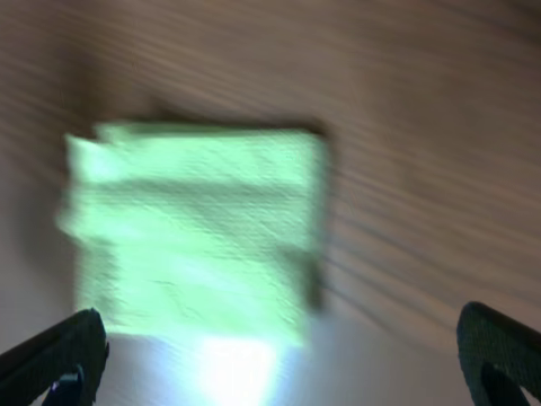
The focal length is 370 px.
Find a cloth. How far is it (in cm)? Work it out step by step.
Location: (189, 219)
Edges: (186, 335), (196, 126)
Apparent size = sqrt((196 - 186)**2 + (335 - 126)**2) = 209 px
Physical size ~ 13.5 cm
Distance = focal length * physical size / apparent size = 370 * 13.5 / 209 = 23.9 cm
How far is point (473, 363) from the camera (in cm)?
8.3
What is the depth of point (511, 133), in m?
0.204
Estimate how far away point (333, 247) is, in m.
0.239
